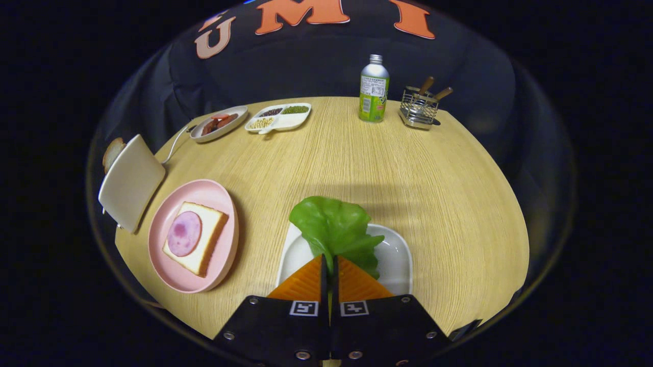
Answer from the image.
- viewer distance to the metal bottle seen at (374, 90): 27.8 cm
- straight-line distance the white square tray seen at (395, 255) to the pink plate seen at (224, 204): 23.7 cm
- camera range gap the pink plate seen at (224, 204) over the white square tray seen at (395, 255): 4.1 cm
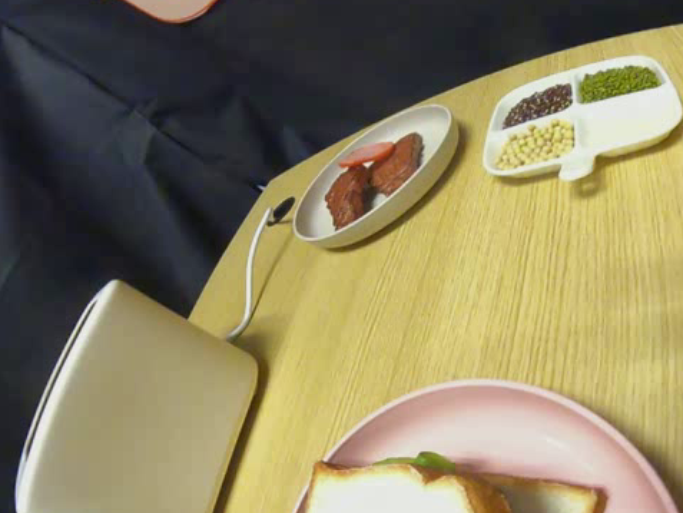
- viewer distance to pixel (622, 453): 13.1 cm
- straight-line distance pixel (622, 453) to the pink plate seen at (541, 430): 3.9 cm
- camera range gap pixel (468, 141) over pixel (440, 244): 8.7 cm
